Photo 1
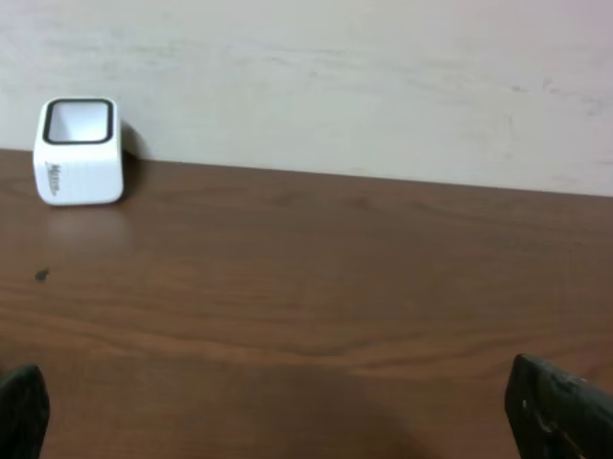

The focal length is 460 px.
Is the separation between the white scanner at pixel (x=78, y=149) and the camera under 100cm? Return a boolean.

True

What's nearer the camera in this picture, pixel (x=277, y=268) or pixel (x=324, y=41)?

The closer one is pixel (x=277, y=268).

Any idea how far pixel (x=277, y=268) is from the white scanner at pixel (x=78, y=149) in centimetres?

My estimate is 23.8cm.

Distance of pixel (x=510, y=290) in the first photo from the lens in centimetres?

Roughly 42.8cm.

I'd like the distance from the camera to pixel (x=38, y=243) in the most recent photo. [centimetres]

41.0cm, roughly.

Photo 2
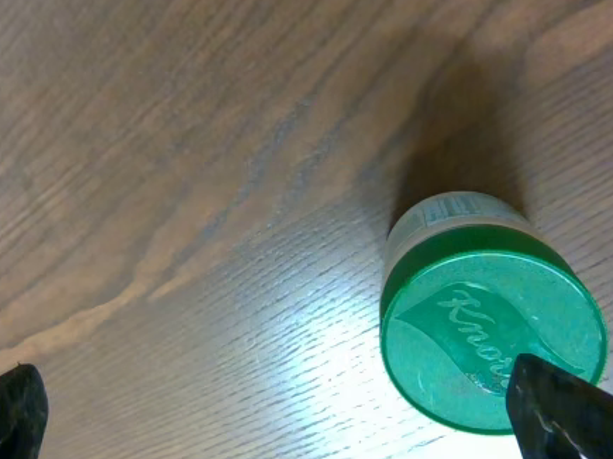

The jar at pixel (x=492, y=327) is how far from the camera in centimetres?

Looks like 14.5cm.

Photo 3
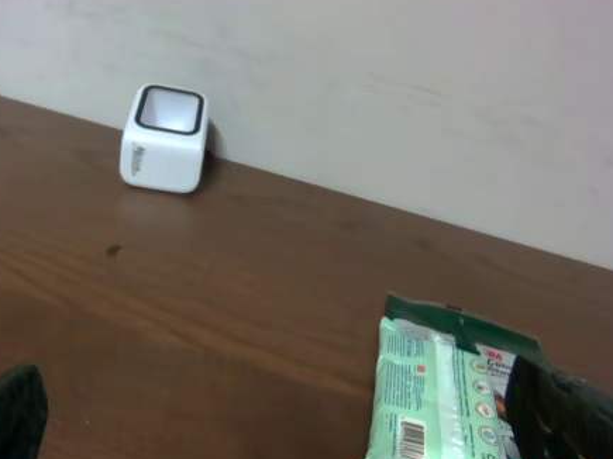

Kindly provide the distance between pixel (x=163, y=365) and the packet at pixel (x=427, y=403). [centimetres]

Around 17.4cm.

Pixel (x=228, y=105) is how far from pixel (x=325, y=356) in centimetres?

Roughly 37.6cm.

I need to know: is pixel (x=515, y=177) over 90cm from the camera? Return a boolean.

False

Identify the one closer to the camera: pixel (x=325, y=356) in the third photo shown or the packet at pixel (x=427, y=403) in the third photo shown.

The packet at pixel (x=427, y=403) in the third photo shown sits closer.

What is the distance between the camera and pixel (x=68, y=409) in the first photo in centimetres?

I'd estimate 26.6cm.

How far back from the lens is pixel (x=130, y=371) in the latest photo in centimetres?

It's roughly 29.1cm from the lens.

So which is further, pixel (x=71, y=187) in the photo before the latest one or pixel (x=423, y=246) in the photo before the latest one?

Pixel (x=71, y=187) in the photo before the latest one is further.

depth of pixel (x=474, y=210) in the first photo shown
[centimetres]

56.1cm from the camera.

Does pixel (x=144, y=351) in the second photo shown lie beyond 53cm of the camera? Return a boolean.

False

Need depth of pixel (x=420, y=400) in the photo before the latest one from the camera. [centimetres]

I'd say 15.7cm.

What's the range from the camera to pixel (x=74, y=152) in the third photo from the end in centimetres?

That's 44.4cm.

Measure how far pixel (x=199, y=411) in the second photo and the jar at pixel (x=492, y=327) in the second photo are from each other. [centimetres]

They're about 20.5cm apart.

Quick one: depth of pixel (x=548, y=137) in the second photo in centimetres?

About 20.3cm.

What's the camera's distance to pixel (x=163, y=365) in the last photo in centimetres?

Roughly 30.2cm.

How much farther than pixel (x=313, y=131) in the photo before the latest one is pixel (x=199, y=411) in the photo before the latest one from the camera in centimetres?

6.3cm.

